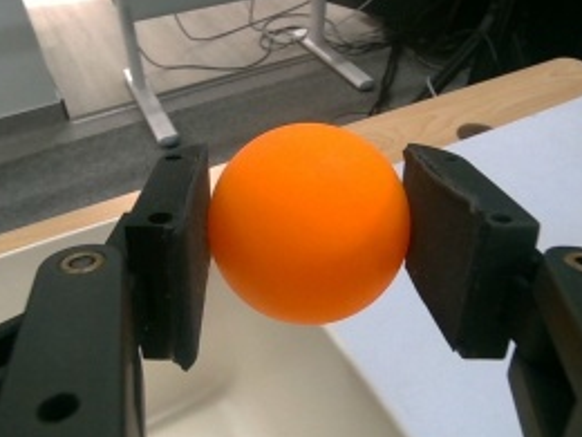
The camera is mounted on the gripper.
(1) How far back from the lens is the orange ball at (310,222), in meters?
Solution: 0.097 meters
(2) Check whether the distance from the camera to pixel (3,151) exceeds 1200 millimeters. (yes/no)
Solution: Yes
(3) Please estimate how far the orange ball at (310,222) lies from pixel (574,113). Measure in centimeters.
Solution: 55.0 centimeters
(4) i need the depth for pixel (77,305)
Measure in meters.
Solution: 0.066 meters
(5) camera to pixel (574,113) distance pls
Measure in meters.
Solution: 0.540 meters
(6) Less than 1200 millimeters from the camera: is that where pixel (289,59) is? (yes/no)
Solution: No
